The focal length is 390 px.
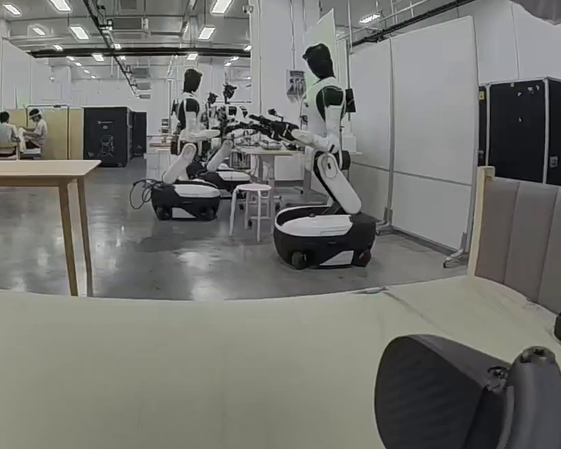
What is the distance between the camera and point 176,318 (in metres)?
1.008

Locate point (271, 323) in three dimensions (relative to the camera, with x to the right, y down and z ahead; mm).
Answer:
(-15, 263, 1033)

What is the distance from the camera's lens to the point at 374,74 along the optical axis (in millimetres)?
3640

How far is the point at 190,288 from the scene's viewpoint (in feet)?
7.659

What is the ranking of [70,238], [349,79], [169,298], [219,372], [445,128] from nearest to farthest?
[219,372] < [70,238] < [169,298] < [445,128] < [349,79]

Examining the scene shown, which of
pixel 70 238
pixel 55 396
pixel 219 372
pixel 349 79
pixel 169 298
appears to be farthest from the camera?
pixel 349 79

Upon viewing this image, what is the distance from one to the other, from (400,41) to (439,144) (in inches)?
39.77

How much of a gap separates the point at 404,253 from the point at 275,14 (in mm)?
4373

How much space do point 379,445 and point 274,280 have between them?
195.7cm

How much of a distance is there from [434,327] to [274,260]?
1.928 meters

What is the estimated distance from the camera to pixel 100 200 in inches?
183.26

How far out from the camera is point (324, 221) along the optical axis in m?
2.709

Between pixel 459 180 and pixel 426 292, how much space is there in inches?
74.21

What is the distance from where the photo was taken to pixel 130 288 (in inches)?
88.33

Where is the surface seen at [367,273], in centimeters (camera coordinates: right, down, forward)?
(60.2, 33.8, 268.0)

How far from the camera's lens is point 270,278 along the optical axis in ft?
8.410

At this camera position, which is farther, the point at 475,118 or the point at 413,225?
the point at 413,225

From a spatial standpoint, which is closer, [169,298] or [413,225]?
[169,298]

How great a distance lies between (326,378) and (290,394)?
0.314 feet

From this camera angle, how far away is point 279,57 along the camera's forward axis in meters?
5.710

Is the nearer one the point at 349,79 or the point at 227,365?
the point at 227,365

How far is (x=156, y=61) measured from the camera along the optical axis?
7.359 m

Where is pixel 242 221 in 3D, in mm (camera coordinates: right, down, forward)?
(-376, -26, 3950)
